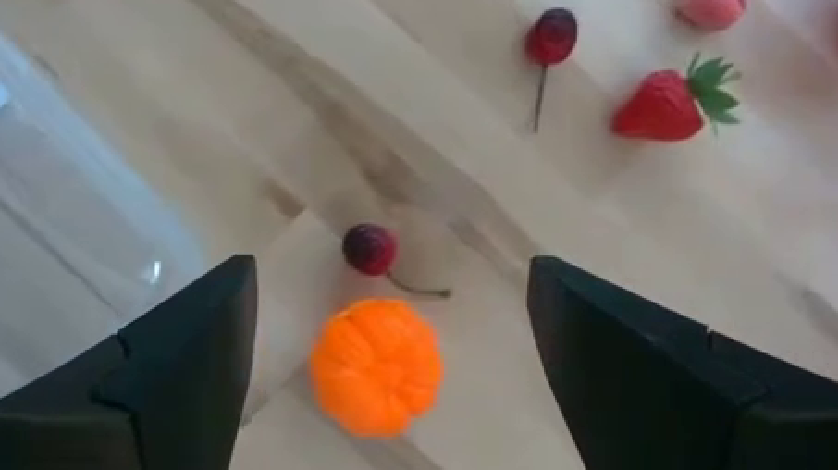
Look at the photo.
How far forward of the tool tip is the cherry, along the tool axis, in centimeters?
roughly 12.4 cm
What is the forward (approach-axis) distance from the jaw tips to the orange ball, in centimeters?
roughly 9.0 cm
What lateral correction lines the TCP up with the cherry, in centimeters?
0.5 cm left
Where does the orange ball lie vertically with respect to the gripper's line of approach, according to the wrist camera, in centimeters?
8.8 cm down
